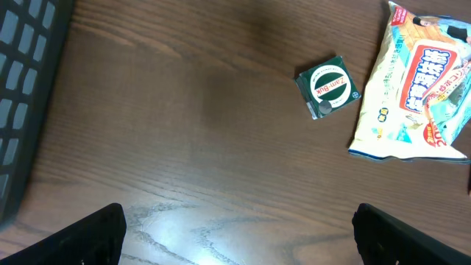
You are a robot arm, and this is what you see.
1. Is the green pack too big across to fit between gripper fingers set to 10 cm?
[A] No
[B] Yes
A
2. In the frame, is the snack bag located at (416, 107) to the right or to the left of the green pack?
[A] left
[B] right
B
